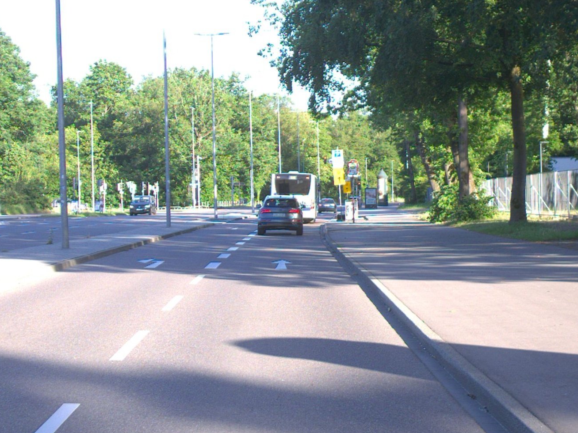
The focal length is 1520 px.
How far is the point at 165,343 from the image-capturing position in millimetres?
15843

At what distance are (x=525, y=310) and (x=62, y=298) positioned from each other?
758 centimetres

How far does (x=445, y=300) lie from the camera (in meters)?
20.4

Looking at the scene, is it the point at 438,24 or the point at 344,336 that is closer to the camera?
the point at 344,336

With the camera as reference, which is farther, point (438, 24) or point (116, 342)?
point (438, 24)

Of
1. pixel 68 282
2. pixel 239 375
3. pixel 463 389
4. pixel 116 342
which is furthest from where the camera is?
pixel 68 282

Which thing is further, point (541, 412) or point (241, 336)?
point (241, 336)

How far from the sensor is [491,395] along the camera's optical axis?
452 inches

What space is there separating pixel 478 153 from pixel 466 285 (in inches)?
1554

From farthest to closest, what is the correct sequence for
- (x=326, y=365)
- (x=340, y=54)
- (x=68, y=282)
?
(x=340, y=54) → (x=68, y=282) → (x=326, y=365)

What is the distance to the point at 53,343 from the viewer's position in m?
15.6

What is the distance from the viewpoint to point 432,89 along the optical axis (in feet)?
163

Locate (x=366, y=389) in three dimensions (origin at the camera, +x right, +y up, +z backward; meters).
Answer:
(0.63, -1.39, -12.23)

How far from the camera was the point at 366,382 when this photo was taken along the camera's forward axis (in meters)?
12.7

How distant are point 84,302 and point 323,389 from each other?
9806 millimetres

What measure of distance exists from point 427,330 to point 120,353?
3637 mm

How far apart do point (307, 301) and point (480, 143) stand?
41.1m

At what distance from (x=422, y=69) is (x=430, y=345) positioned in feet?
112

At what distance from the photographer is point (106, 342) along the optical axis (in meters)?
15.8

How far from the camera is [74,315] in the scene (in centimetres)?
1889

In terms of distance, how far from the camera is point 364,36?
4932 centimetres

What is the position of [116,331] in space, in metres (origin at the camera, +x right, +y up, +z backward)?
(-1.93, -1.28, -16.93)

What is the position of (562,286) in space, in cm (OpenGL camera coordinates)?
(395, -100, -2192)
